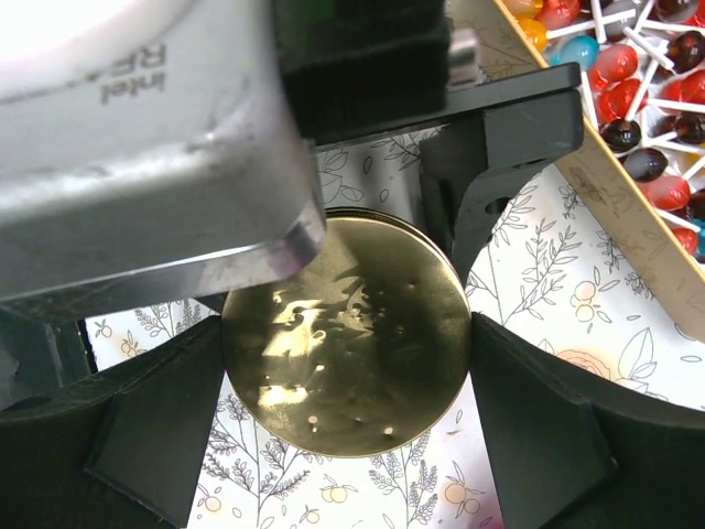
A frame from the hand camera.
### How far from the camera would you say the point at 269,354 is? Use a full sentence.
The depth of the point at 269,354 is 13.9 cm.

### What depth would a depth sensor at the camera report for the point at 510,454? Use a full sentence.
Judging by eye, the point at 510,454 is 10.8 cm from the camera.

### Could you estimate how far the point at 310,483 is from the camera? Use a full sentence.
The scene depth at the point at 310,483 is 22.6 cm.

